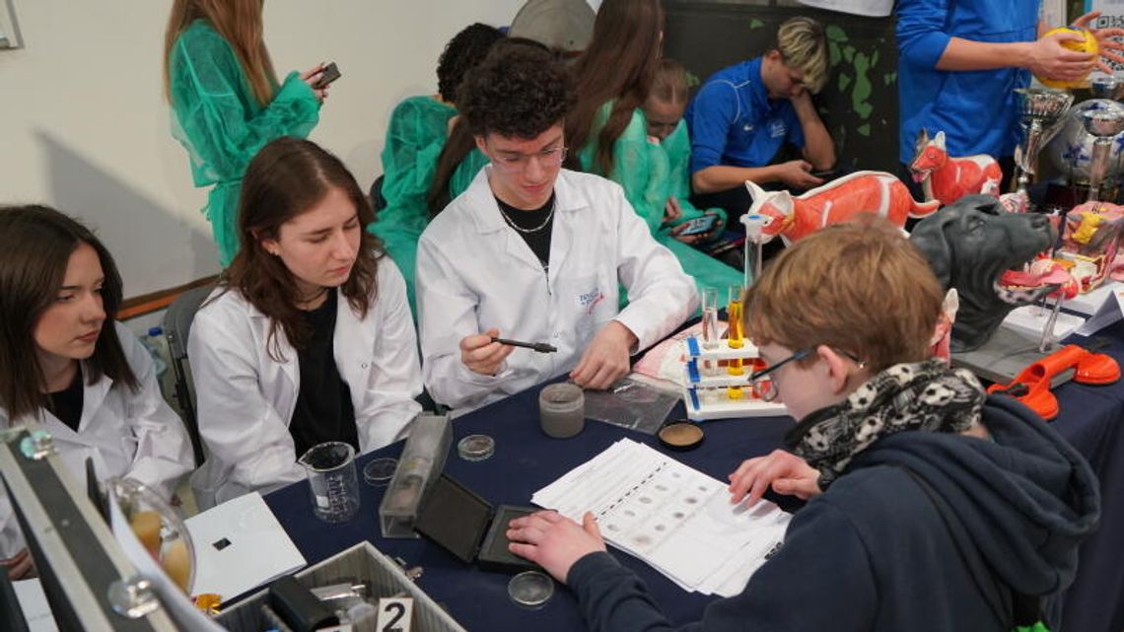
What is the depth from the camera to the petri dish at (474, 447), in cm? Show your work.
Opposite edges: (456, 446), (495, 446)
Physical span parallel to the image plane ≈ 7.1 cm
Span in the image = 495 − 456 = 39 px
Focal length ≈ 830 px
Distance = focal length × physical span / span in the image = 830 × 7.1 / 39 = 151.1 cm
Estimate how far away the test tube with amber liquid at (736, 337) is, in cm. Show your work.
Opposite edges: (735, 289), (735, 375)
Physical span parallel to the image plane ≈ 17.3 cm
Span in the image = 375 − 289 = 86 px
Distance = focal length × physical span / span in the image = 830 × 17.3 / 86 = 167.0 cm
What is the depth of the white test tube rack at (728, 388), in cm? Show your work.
Opposite edges: (685, 405), (783, 406)
Physical span parallel to the image plane ≈ 19.3 cm
Span in the image = √((783 − 685)² + (406 − 405)²) = 98 px
Distance = focal length × physical span / span in the image = 830 × 19.3 / 98 = 163.5 cm
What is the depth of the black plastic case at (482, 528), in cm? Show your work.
Opposite edges: (416, 521), (535, 566)
Physical span parallel to the image plane ≈ 19.7 cm
Span in the image = √((535 − 416)² + (566 − 521)²) = 127 px
Distance = focal length × physical span / span in the image = 830 × 19.7 / 127 = 128.7 cm
